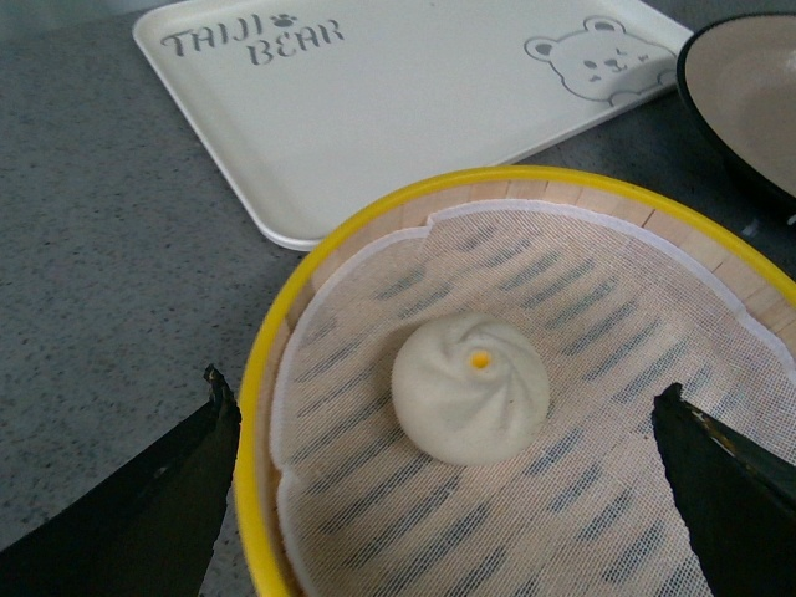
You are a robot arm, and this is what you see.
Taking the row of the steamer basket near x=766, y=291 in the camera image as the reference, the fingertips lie below it.
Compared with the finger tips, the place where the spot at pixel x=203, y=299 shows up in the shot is higher.
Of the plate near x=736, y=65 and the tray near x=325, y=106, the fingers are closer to the tray.
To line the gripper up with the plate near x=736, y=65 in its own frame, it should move 0.219 m to the right and 0.044 m up.
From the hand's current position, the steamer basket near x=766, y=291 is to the right.
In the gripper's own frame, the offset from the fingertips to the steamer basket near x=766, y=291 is 0.140 m to the right, 0.025 m down and 0.097 m forward.
